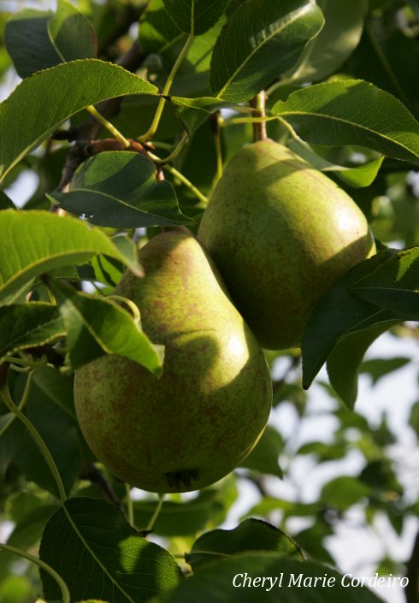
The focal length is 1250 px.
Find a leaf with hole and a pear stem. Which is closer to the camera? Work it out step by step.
Leaf with hole: at (121, 193), depth ~ 46.3 cm
Pear stem: at (262, 114), depth ~ 55.6 cm
Depths: 46.3 < 55.6
Answer: leaf with hole
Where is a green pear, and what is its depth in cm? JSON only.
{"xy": [190, 381], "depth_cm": 44.0}
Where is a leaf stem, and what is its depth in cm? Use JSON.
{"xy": [167, 91], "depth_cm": 52.3}
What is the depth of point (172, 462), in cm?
44.8
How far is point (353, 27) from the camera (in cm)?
64.7
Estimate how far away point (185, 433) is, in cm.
44.1
